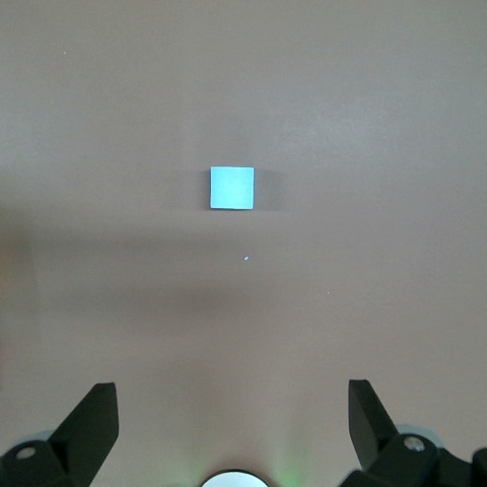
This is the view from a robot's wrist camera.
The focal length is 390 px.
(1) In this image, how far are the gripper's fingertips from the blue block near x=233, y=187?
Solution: 418 millimeters
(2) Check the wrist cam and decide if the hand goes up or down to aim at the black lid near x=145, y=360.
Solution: black lid not found
